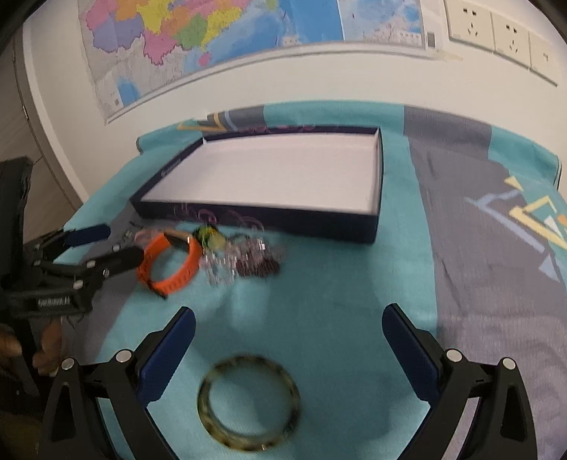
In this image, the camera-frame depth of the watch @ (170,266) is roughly 19.7 cm.
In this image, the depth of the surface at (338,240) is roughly 18.0 cm.
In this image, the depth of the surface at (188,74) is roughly 39.3 cm.
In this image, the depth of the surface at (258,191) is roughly 25.2 cm.
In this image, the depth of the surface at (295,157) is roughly 29.6 cm.
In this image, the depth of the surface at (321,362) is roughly 11.6 cm.
